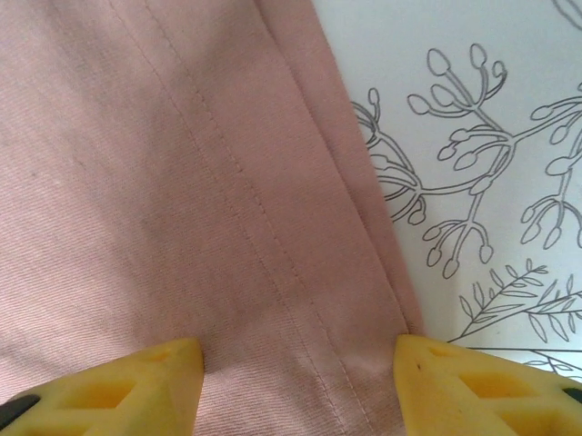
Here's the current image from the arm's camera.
The spot at pixel column 29, row 331 is at a depth of 9.8 cm.
A straight line from the spot at pixel column 29, row 331 to the spot at pixel column 70, row 295 would be 1.8 cm long.
From the lens, the spot at pixel column 332, row 174 is about 8.4 cm away.
The spot at pixel column 33, row 153 sits 8.5 cm from the camera.
From the lens, the spot at pixel column 70, row 295 is about 9.4 cm away.
The spot at pixel column 415, row 109 and the spot at pixel column 555, row 235 sit about 4.7 cm from each other.
In camera coordinates, the spot at pixel column 415, row 109 has a depth of 8.0 cm.
